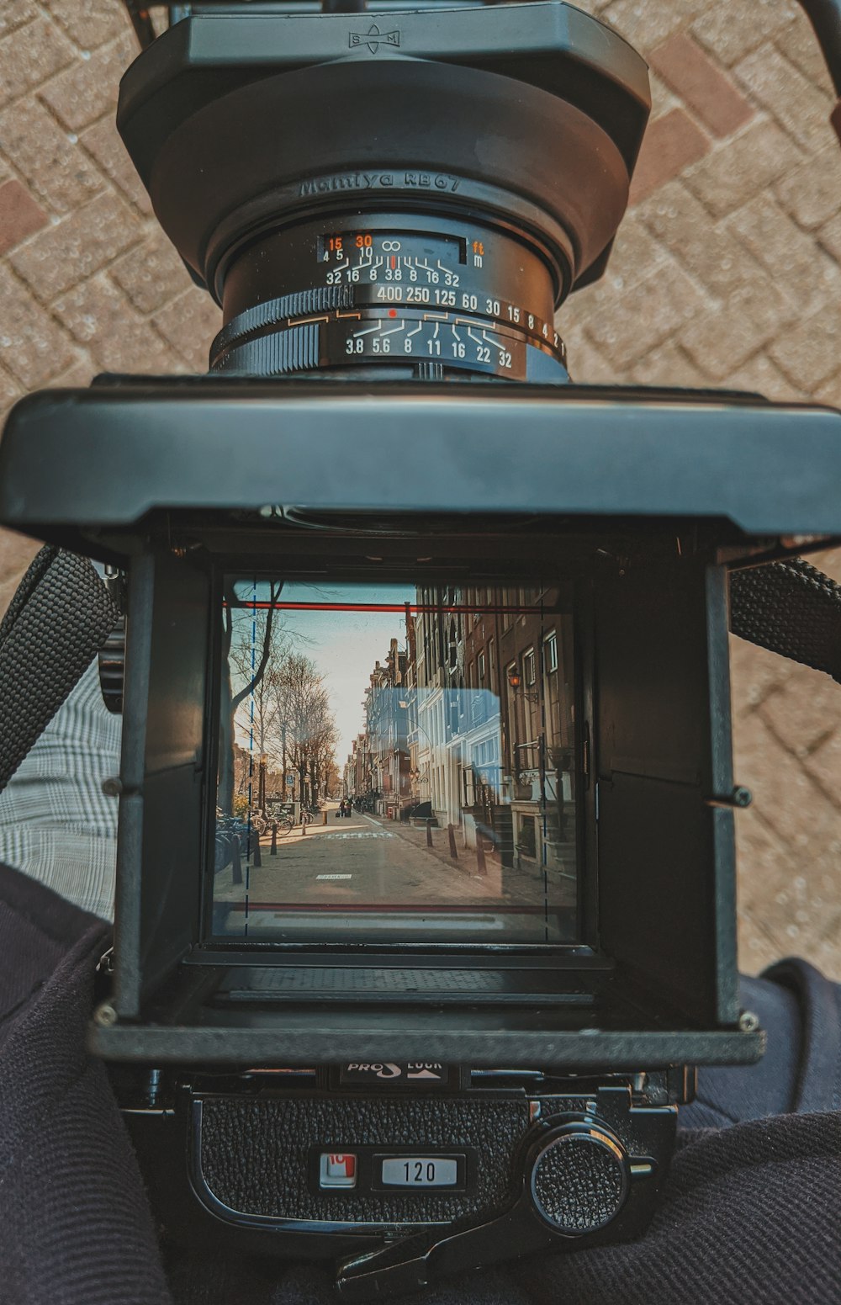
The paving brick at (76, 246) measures 0.09 m across.
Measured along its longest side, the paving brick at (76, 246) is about 0.19 m.
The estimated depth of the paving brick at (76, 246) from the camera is 2.10 m.
